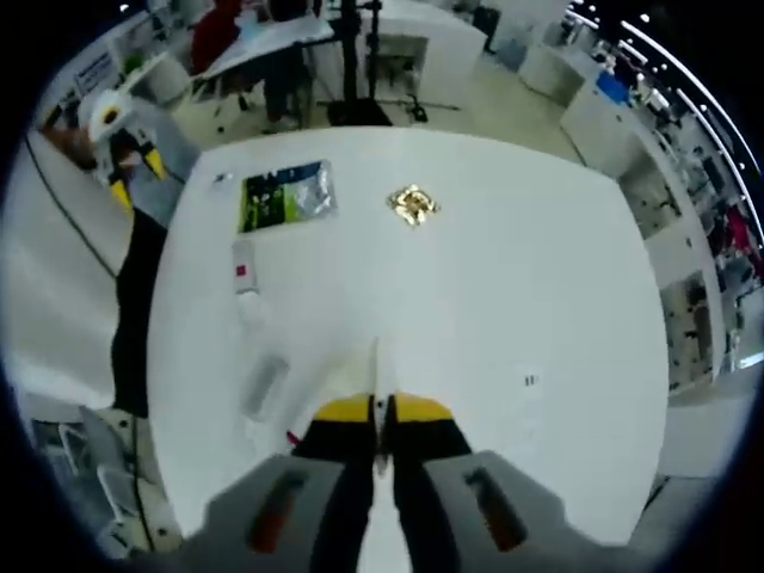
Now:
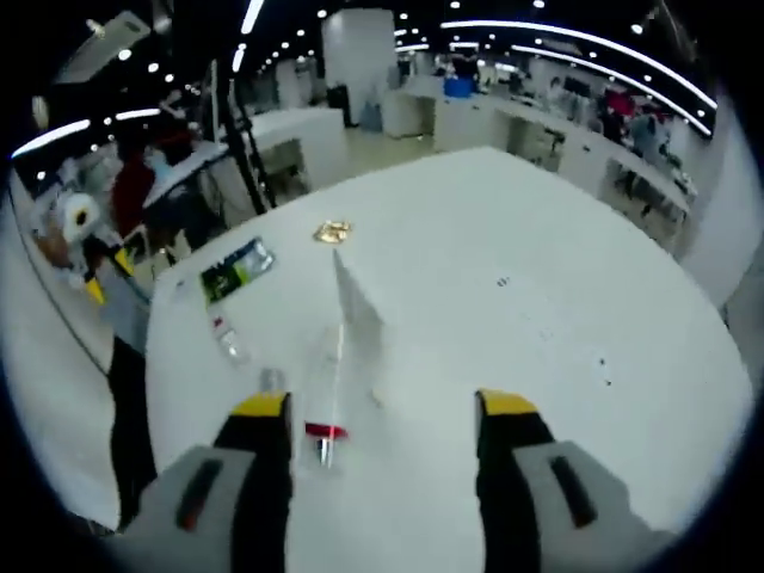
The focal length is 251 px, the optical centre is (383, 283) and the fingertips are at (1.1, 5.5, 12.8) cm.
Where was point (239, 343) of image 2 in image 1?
[256, 308]
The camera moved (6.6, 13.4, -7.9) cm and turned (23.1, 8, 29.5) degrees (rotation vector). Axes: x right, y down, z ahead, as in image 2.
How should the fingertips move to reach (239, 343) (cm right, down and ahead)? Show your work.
In image 1: (256, 308)
Lens distortion: large, but it mostly cancels out here
With the camera's turn undone = (256, 308) rotated by (-23.1, -8, -29.5) degrees = (246, 518)
Parallax in y = 518 - 343 = 175 px
Pixels from centre = 518 - 283 = 235 px
Depth = (focal length × move down - pixels from centre × move ahead) / parallax = (251 × 13.4 - 235 × (-7.9)) / 175 = (3363.4 - (-1856.5)) / 175 = 5219.9 / 175 = 29.8 cm
Right of the camera ≈ -19.9 cm
Down from the camera ≈ 8.2 cm
From the fingertips = (right, down, depth) - fingertips = (-19.9, 8.2, 29.8) - (1.1, 5.5, 12.8) = (-21.0, 2.7, 17.0) cm
Between the fingers? no
